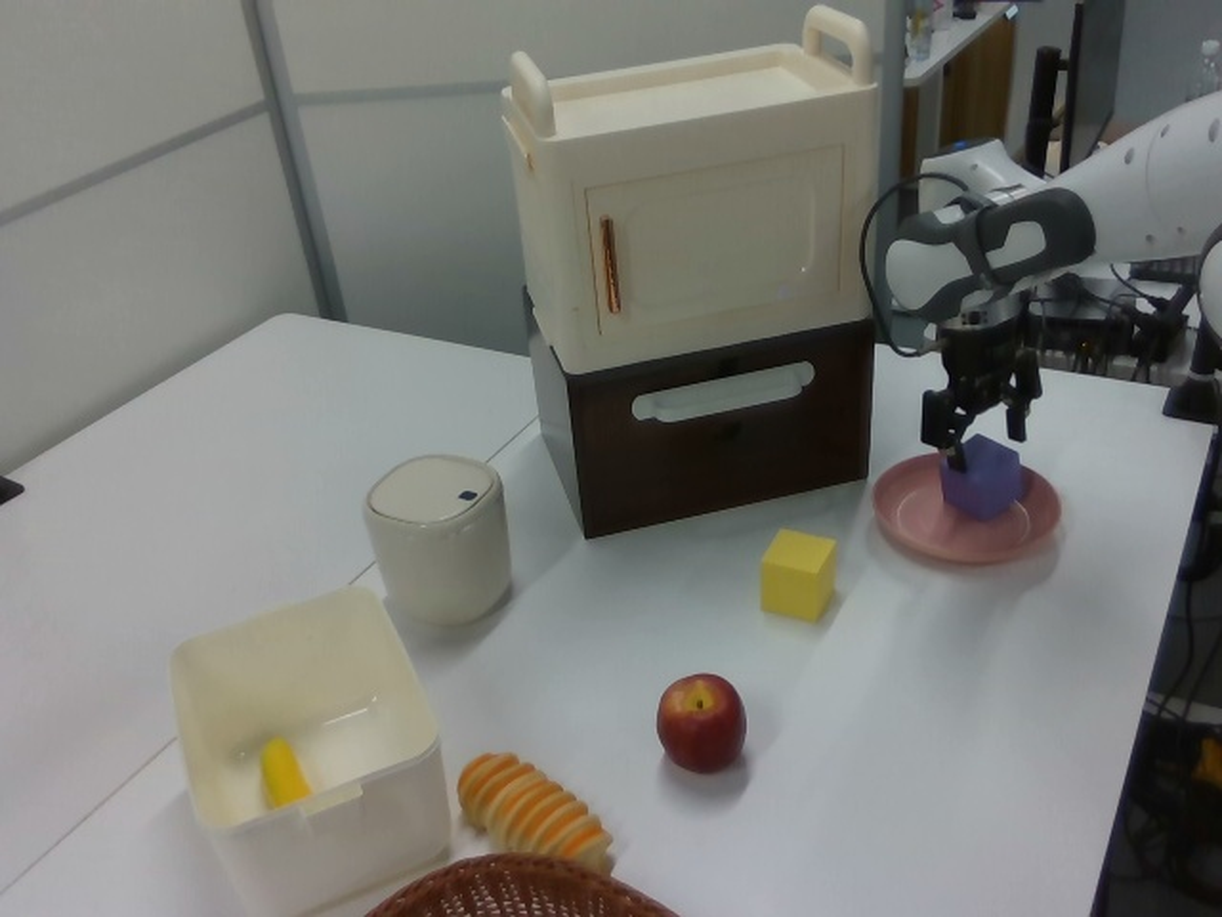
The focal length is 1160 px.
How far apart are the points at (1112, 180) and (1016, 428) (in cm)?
47.8
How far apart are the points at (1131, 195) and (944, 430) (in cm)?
41.4
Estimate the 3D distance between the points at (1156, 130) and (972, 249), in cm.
18.0
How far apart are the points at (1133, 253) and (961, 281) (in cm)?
15.9
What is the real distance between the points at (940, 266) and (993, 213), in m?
0.083
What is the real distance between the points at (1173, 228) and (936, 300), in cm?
24.6
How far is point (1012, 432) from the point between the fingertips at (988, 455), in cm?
4.5
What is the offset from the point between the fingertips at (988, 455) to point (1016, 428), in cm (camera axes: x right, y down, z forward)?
3.5, -3.0, 0.8
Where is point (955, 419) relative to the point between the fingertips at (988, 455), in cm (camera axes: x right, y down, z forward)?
-4.8, -3.9, -4.2
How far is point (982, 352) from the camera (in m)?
1.196
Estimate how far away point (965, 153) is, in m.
1.108
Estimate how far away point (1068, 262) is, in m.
0.905
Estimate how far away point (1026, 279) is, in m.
1.067
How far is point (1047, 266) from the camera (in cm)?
91.5
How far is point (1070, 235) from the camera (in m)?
0.884
